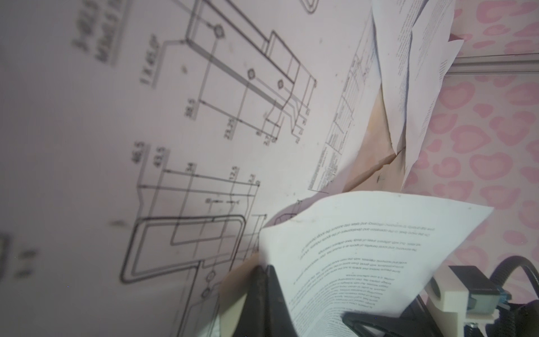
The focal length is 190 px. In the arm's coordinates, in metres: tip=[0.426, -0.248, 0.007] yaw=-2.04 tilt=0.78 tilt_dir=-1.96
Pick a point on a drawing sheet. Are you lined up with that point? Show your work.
Drawing sheet: at (186, 114)
Spot straight below the gripper: (257, 273)
Error right in the image: about -0.024 m
Error up in the image: about 0.076 m
Image right, in the arm's axes = (cos(yaw), sin(yaw)) = (cos(-2.04), sin(-2.04)) = (-0.452, -0.892)
Image up, in the arm's axes = (-sin(yaw), cos(yaw)) = (0.892, -0.452)
Move = error right * image right + error up * image up = -0.024 * (-0.452, -0.892) + 0.076 * (0.892, -0.452) = (0.079, -0.013) m
New position = tip + move = (0.426, -0.248) + (0.079, -0.013) = (0.505, -0.261) m
Distance to move = sqrt(0.079^2 + (-0.013)^2) = 0.080 m
Lined up (within 0.02 m)? 0.080 >= 0.02, so no
